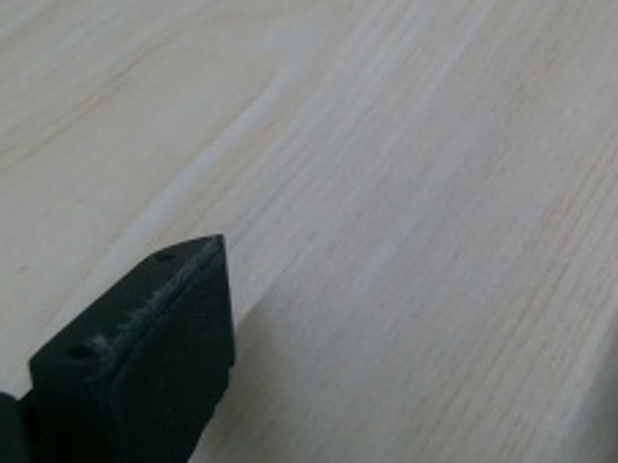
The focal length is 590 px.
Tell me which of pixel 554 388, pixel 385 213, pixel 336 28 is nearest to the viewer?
pixel 554 388

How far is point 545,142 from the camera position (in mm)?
117

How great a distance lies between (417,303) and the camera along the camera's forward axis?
106 millimetres

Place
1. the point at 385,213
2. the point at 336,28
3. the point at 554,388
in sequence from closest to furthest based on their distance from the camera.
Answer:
the point at 554,388
the point at 385,213
the point at 336,28

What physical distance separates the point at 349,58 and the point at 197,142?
1.52 inches

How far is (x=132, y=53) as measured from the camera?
5.66 inches

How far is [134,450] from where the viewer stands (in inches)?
2.67

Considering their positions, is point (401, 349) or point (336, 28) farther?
point (336, 28)

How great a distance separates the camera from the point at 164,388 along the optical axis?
0.241 feet

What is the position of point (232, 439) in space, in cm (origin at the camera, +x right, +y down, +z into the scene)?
(-1.2, 3.4, 10.1)

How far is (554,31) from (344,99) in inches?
2.06

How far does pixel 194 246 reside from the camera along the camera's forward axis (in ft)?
0.291

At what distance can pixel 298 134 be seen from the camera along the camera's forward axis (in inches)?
4.99

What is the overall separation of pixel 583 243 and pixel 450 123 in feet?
0.124

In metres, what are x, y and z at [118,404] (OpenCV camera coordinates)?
(-0.019, 0.018, 0.065)

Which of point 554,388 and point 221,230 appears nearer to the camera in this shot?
point 554,388

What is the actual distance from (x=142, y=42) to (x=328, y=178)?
2.29 inches

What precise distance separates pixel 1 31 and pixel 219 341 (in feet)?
0.354

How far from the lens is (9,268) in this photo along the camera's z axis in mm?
122

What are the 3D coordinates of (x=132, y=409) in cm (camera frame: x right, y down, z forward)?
(-1.9, 1.9, 6.7)

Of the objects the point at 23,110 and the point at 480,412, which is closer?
the point at 480,412

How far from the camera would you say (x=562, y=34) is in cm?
13.0
